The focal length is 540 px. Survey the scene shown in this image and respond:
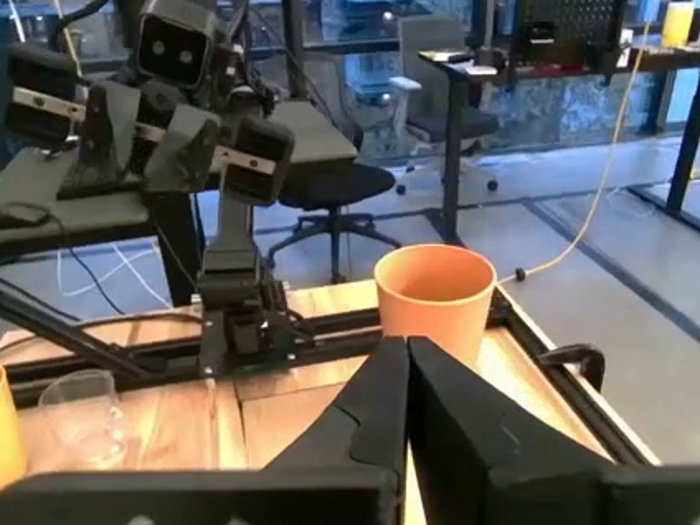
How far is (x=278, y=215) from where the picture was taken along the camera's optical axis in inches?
125.80

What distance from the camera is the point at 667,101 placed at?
13.848ft

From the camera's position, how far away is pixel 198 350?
2.406 feet

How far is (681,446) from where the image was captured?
64.93 inches

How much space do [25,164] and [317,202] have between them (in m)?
1.37

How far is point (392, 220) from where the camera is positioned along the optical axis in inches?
128.01

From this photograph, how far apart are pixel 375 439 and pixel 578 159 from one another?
445.7 cm

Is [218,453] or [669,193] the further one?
[669,193]

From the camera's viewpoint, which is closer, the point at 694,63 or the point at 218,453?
the point at 218,453

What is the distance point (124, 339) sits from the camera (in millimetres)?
779

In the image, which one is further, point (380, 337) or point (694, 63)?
point (694, 63)

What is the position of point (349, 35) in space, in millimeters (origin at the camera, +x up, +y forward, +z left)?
(1515, 3569, 3)

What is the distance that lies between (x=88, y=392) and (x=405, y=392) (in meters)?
0.60

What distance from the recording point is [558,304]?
2377 mm

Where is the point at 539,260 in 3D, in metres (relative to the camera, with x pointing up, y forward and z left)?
(0.012, 2.748, -0.983)

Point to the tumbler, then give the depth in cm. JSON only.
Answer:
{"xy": [439, 312], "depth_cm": 34.9}

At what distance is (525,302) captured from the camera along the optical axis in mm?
2400

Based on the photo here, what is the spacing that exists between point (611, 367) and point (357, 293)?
5.013 ft
